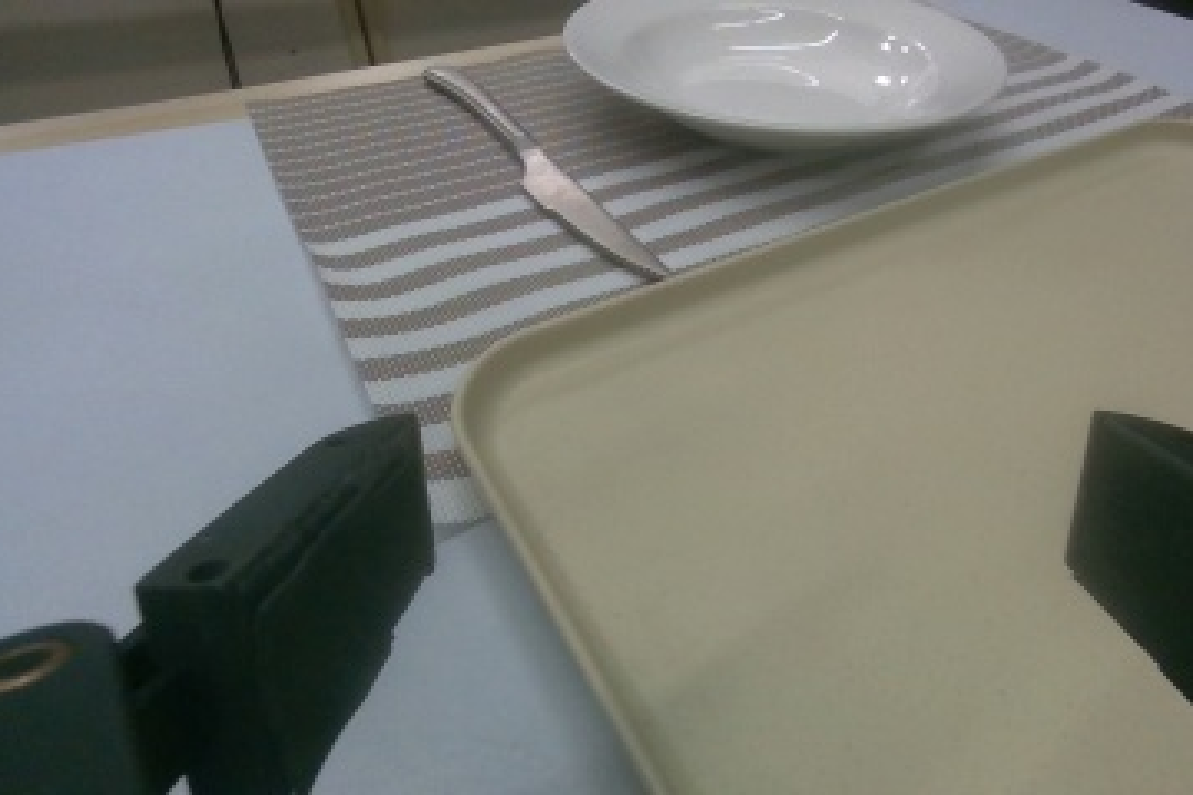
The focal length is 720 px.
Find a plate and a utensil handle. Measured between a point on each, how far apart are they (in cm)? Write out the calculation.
Plate: pixel (790, 74), depth ≈ 38.5 cm
Utensil handle: pixel (452, 84), depth ≈ 37.2 cm
Difference across the image ≈ 17.8 cm
Depth difference = 38.5 − 37.2 = 1.3 cm
Distance = √(difference across the image² + depth difference²) = √(17.8² + 1.3²) = 17.8 cm
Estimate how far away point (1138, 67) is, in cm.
43.0
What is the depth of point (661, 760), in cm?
14.3
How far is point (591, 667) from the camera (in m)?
0.145
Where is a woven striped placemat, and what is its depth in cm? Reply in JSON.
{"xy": [449, 263], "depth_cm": 26.1}
